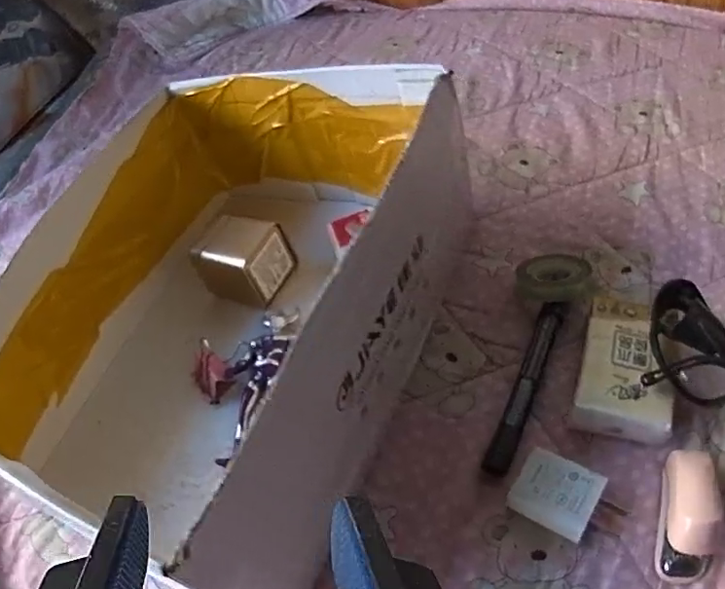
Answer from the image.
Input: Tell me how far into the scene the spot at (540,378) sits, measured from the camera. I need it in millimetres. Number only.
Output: 321
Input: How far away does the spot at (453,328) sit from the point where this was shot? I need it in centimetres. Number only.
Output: 36.6
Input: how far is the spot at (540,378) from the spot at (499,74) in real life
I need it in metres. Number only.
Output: 0.341
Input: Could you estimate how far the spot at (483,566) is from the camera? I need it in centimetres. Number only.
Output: 26.4
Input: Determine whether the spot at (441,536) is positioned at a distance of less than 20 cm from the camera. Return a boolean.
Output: false
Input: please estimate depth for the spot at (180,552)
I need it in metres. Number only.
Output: 0.176
